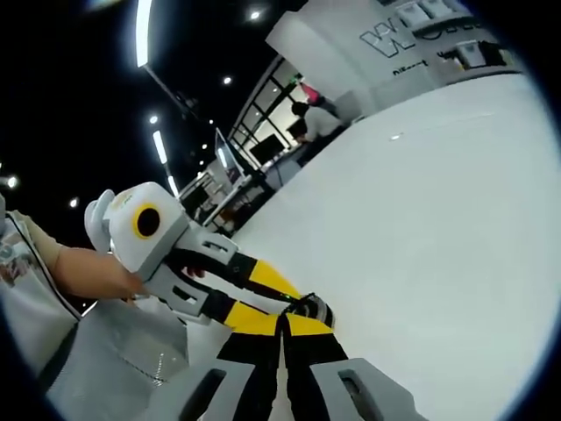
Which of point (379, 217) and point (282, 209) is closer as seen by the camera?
point (379, 217)

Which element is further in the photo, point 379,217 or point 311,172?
point 311,172

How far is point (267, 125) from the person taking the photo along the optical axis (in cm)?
349.1

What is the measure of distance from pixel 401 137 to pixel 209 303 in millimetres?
449

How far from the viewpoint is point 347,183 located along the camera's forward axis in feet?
1.068

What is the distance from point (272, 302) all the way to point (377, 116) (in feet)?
2.999

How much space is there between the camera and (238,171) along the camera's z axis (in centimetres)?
69.8

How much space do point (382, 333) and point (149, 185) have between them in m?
0.206

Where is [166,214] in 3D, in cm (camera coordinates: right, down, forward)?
(-9.7, -0.7, 13.2)

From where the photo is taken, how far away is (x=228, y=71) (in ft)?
7.146

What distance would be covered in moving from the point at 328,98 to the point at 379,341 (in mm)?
2394

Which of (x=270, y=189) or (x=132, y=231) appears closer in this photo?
(x=132, y=231)

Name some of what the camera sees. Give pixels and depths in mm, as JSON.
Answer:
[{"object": "small metal wheel", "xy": [314, 309], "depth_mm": 127}]

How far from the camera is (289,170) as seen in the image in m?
1.965

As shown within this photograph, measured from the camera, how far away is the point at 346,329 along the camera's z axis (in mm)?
115

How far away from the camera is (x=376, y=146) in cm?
37.6

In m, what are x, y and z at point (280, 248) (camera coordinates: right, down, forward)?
(-0.003, 0.043, 0.300)

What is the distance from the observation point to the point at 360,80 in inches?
55.92
